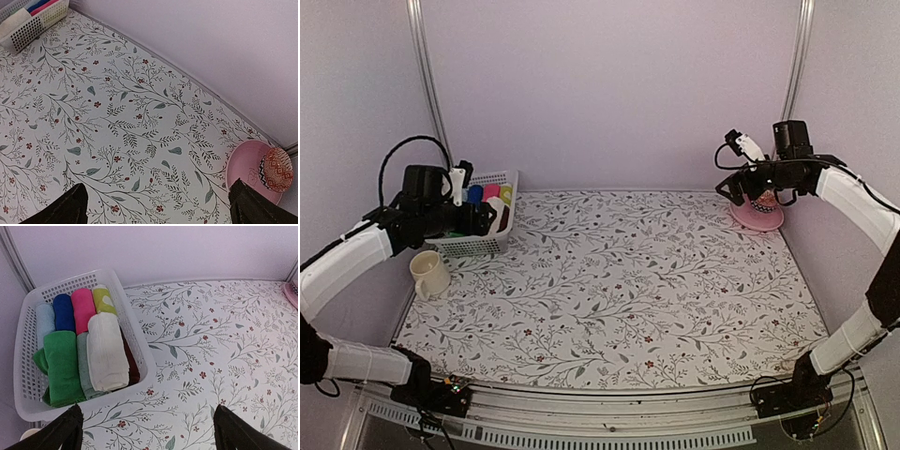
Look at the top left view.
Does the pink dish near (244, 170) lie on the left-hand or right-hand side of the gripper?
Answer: Right.
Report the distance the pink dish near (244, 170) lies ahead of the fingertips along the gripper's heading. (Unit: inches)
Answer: Around 7.9 inches to go.
